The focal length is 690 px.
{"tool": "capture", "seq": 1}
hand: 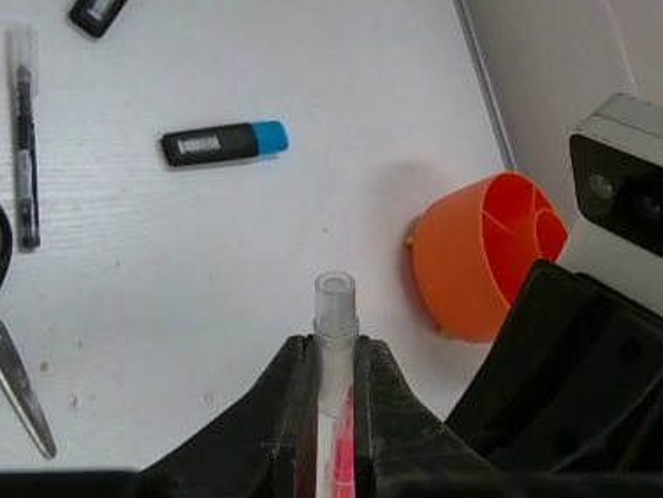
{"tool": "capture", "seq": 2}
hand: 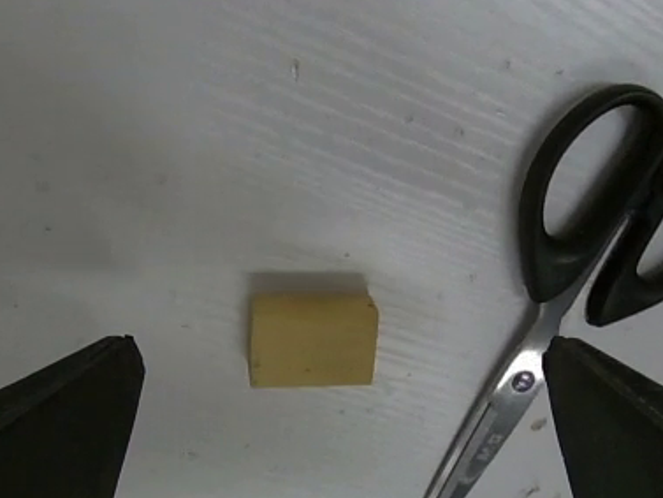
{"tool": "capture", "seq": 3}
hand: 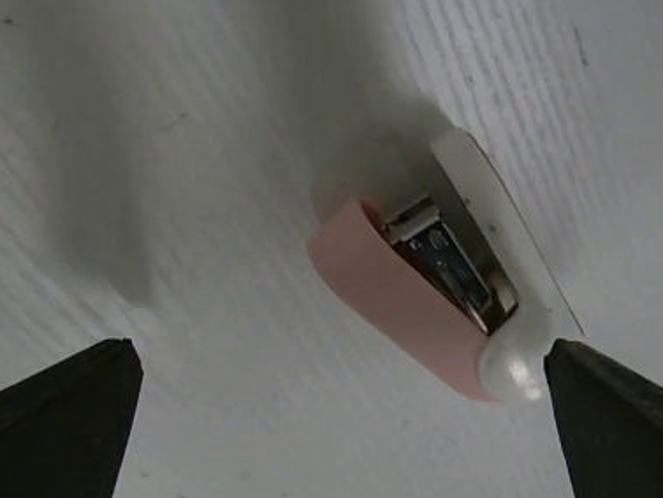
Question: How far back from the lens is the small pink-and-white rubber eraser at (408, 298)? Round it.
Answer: approximately 14 centimetres

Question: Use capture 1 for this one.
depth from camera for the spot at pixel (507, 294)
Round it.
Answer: approximately 59 centimetres

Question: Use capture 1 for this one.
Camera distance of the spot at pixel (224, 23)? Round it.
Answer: approximately 56 centimetres

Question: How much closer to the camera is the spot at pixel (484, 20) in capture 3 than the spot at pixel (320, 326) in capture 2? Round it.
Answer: 3 centimetres

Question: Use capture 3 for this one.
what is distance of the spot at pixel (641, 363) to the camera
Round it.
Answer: approximately 20 centimetres

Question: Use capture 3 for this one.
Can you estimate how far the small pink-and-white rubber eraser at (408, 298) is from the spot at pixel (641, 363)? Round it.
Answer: approximately 9 centimetres

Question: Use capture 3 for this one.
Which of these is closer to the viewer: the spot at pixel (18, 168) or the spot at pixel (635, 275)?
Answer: the spot at pixel (18, 168)

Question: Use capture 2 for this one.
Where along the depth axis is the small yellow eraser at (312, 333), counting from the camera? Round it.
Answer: approximately 17 centimetres

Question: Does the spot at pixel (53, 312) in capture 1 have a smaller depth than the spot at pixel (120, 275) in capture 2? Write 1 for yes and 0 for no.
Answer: 0

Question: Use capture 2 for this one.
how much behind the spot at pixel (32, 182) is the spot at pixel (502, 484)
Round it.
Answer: approximately 6 centimetres

